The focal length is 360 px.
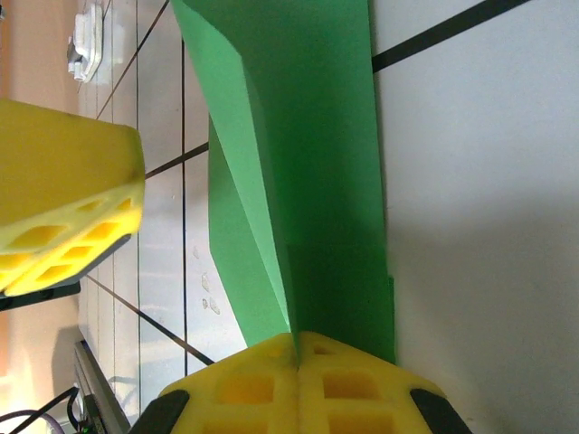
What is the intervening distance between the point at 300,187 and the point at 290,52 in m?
0.041

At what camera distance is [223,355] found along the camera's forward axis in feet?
0.503

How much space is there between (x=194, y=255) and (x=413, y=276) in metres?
0.126

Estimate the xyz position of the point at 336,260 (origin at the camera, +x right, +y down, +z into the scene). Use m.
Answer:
(0.013, 0.011, 0.095)

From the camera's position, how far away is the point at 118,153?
0.288 ft

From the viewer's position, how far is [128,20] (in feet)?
0.980

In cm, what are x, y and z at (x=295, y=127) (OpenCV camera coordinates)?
(0.2, -2.7, 10.5)

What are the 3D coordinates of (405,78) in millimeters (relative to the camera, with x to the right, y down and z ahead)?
(26, -32, 79)

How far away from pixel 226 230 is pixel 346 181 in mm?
68

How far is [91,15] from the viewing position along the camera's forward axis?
15.35 inches

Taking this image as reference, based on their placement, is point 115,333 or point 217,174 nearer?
point 217,174

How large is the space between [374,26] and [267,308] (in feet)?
0.293

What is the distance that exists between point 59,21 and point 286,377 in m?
0.807

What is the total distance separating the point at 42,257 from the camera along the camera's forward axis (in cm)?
9.7

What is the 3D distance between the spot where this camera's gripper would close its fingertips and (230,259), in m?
0.059

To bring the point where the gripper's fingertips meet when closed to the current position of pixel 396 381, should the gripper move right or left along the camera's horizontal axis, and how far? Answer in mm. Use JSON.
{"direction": "right", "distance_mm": 18}

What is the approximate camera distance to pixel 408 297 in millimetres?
79

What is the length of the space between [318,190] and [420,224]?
1.25 inches

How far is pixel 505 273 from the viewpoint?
0.062 meters

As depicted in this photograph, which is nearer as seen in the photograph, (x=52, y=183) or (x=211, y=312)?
(x=52, y=183)

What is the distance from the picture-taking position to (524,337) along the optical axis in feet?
0.197

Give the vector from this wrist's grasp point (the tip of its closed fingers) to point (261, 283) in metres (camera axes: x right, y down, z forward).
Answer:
(-0.012, -0.013, 0.031)

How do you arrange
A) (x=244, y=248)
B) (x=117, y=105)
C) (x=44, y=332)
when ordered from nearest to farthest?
(x=244, y=248)
(x=117, y=105)
(x=44, y=332)

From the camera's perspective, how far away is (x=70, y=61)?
1.479 ft

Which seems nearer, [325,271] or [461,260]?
[461,260]

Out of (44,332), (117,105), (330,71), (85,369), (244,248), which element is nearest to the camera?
(330,71)

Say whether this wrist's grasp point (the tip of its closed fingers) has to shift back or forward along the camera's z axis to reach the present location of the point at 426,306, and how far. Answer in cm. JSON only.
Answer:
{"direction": "back", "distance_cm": 1.8}
